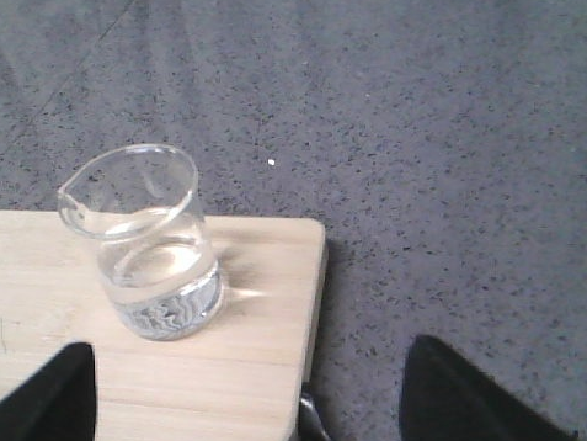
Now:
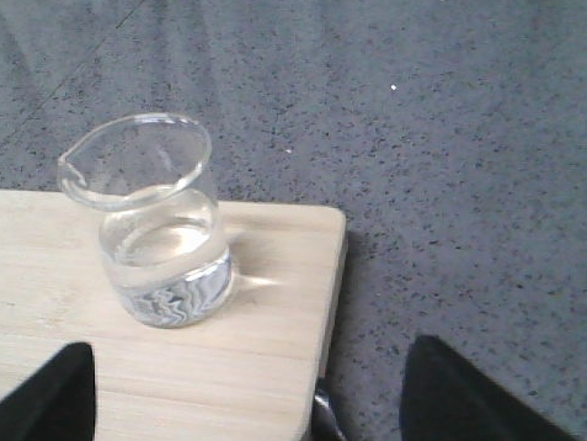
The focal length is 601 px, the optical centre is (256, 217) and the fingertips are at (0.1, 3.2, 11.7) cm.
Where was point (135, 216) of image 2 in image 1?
[131, 241]
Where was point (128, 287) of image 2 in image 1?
[126, 304]
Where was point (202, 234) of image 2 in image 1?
[193, 253]
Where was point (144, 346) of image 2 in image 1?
[142, 359]
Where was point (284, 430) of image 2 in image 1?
[274, 432]
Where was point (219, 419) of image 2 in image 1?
[213, 424]
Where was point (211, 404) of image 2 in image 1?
[205, 410]
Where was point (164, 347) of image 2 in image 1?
[161, 359]
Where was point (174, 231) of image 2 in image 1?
[167, 250]
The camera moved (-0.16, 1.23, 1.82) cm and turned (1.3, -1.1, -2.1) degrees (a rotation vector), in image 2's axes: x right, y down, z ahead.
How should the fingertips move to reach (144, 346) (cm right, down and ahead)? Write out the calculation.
Same point in image 1: (142, 359)
Lens distortion: small
With the camera's turn undone = (142, 359) rotated by (-1.3, 1.1, 2.1) degrees = (148, 369)
Shift in y = 369 − 346 = 23 px
Pixels from centre = 369 − 217 = 152 px
Depth = (focal length × move down − pixels from centre × move ahead) / shift = (601 × 1.23 − 152 × 1.82) / 23 = (739.23 − 276.64) / 23 = 462.59 / 23 = 20.1 cm
Right of the camera = (x − centre x) × depth / focal length = (144 − 256) × 20.1 / 601 = -3.7 cm
Down from the camera = (y − centre y) × depth / focal length = (346 − 217) × 20.1 / 601 = 4.3 cm
From the fingertips = (right, down, depth) − fingertips = (-3.7, 4.3, 20.1) − (0.1, 3.2, 11.7) = (-3.8, 1.1, 8.4) cm
Between the fingers? no
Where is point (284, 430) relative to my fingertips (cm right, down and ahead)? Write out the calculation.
Same point in image 1: (274, 432)
Lens distortion: small
With the camera's turn undone = (274, 432) rotated by (-1.3, 1.1, 2.1) degrees = (278, 448)
Shift in y = 448 − 430 = 18 px
Pixels from centre = 448 − 217 = 231 px
Depth = (focal length × move down − pixels from centre × move ahead) / shift = (601 × 1.23 − 231 × 1.82) / 18 = (739.23 − 420.42) / 18 = 318.81 / 18 = 17.7 cm
Right of the camera = (x − centre x) × depth / focal length = (284 − 256) × 17.7 / 601 = 0.8 cm
Down from the camera = (y − centre y) × depth / focal length = (430 − 217) × 17.7 / 601 = 6.3 cm
From the fingertips = (right, down, depth) − fingertips = (0.8, 6.3, 17.7) − (0.1, 3.2, 11.7) = (0.7, 3.1, 6.0) cm
Between the fingers? no
